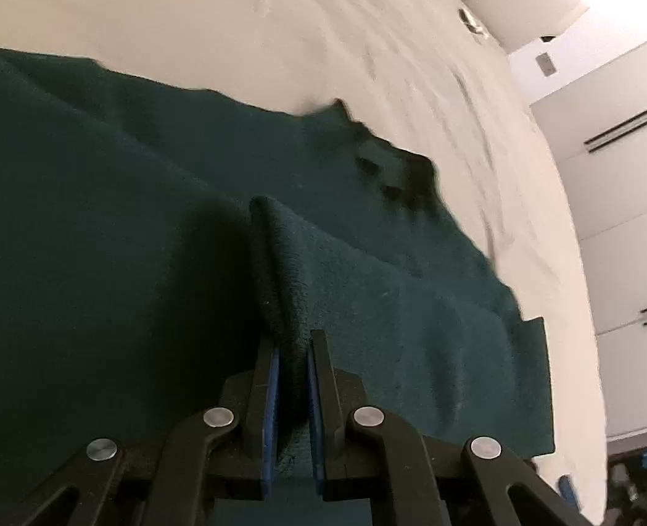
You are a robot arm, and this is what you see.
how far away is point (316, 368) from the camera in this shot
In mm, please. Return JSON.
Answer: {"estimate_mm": 98}
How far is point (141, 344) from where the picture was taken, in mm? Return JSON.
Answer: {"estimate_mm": 118}
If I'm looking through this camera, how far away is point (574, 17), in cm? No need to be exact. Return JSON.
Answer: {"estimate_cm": 137}
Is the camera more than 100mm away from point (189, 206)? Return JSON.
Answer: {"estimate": true}
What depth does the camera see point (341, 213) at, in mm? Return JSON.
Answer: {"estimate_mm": 220}
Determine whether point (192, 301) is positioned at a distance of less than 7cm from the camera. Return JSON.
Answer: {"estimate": false}
